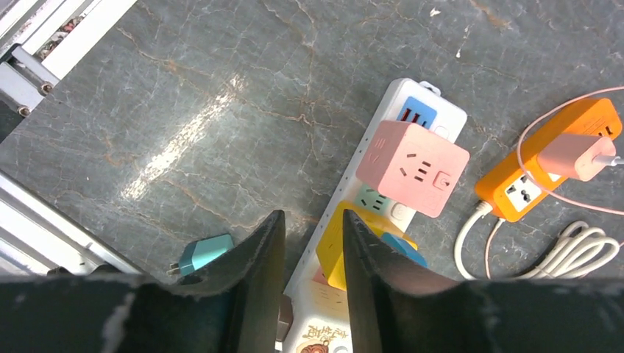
Input: How far in the gripper's pointing direction does the yellow adapter at pixel (588, 118) lie beyond the fingertips? Tell me briefly.
Output: 172 millimetres ahead.
Input: In this wrist-cam shot, is the yellow adapter at pixel (588, 118) right of the fingers? Write 1 for yes and 0 for no.
Output: 1
Input: The white power strip at pixel (404, 88): nearer than 79 millimetres to the end effector's fingertips? Write 1 for yes and 0 for no.
Output: 0
